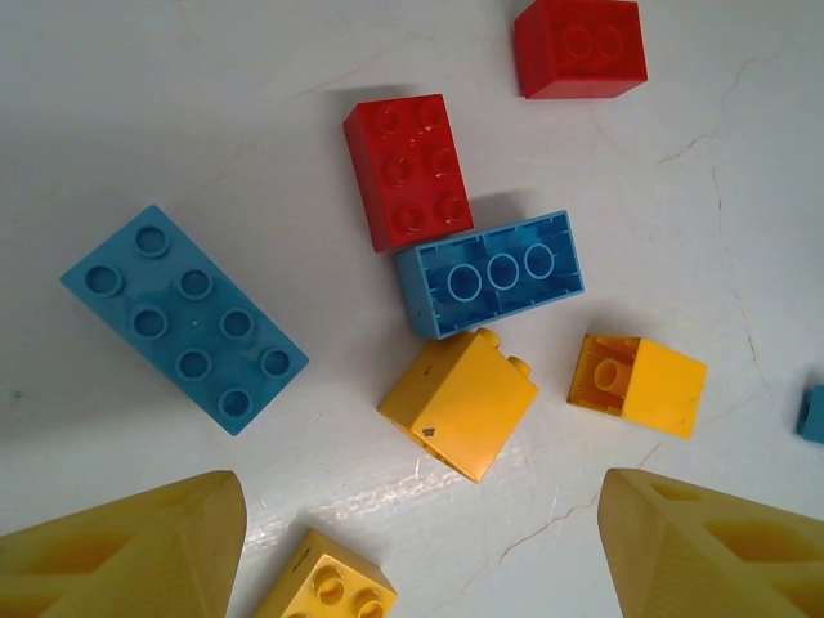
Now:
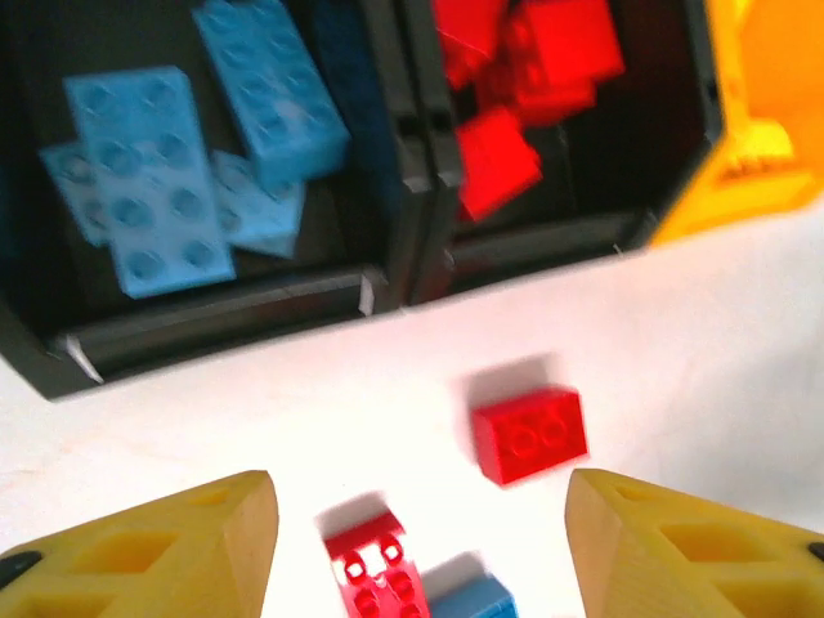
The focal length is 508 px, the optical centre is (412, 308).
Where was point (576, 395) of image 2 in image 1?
[632, 4]
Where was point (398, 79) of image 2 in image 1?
out of view
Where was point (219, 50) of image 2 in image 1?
out of view
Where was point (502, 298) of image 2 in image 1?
out of view
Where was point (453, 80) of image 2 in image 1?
out of view
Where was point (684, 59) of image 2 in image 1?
out of view
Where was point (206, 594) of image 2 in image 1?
on the gripper
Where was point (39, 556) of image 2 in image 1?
on the gripper
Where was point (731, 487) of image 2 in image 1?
[786, 218]
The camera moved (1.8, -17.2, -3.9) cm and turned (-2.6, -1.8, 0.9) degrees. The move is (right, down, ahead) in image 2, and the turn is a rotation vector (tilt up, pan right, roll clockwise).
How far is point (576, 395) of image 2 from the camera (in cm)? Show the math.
Same point in image 1: (632, 4)
Lens distortion: small
Without the rotation = (632, 4) rotated by (2.6, 1.8, -0.9) degrees = (653, -37)
Parallax in y = -37 - 395 = -432 px
Pixels from centre = -37 - 308 = -345 px
Depth = (focal length × move down - pixels from centre × move ahead) / parallax = (508 × (-17.2) - (-345) × (-3.9)) / (-432) = (-8737.6 - 1345.5) / (-432) = -10083.1 / (-432) = 23.3 cm
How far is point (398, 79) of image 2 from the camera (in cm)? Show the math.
Same point in image 1: out of view, so can't triangulate
Depth by eye ≈ 14.0 cm
